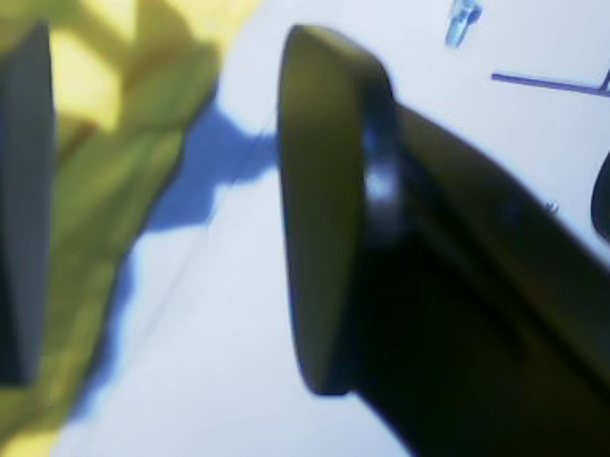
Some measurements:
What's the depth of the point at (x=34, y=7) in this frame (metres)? Its depth is about 0.232 m.
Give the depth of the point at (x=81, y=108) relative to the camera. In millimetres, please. It's roughly 259 mm from the lens.
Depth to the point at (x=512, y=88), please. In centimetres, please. That's 37.4 cm.
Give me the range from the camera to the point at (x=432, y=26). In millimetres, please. About 329 mm from the camera.
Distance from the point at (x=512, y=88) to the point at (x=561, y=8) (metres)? Straight line: 0.037 m.
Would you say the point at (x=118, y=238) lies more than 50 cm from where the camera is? No
